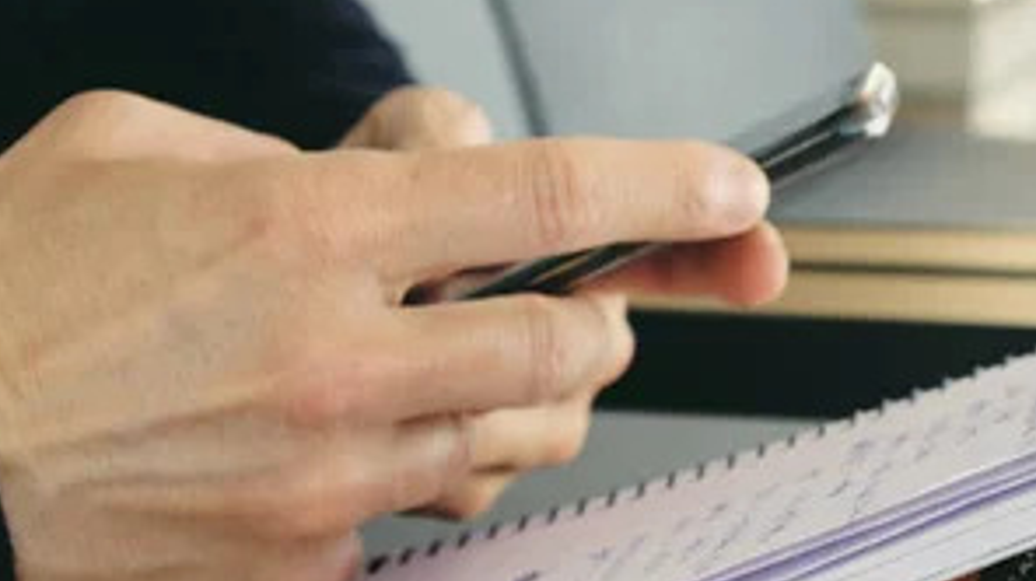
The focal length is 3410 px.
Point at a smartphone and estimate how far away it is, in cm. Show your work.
Location: (764, 148)
Edges: (453, 299), (897, 89)
Size in the image = sqrt((897 - 453)**2 + (299 - 89)**2) = 491 px
Physical size ~ 11.5 cm
Depth = focal length * physical size / size in the image = 3410 * 11.5 / 491 = 79.9 cm
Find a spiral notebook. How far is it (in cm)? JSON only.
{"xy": [750, 551], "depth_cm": 67.5}
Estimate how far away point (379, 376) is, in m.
0.767
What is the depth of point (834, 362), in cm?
94.6
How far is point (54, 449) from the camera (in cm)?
76.7
